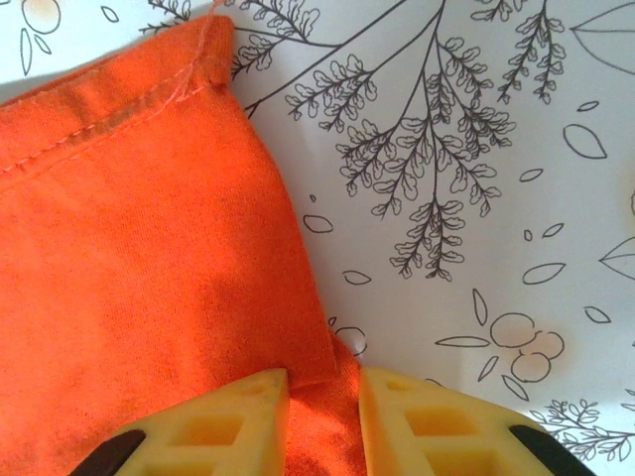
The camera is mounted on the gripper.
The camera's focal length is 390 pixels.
[request] Find the distance between the spot at x=600, y=385 and the camera.
[reply] 85 mm
[request] I'm wondering how far the spot at x=56, y=310 is from the spot at x=371, y=365.
[reply] 83 mm
[request] Please give distance of the spot at x=600, y=385 from the spot at x=382, y=351.
[reply] 49 mm
[request] For this image, determine the depth of the spot at x=56, y=310.
[reply] 100 mm
[request] Depth reading at the spot at x=524, y=303?
[reply] 84 mm
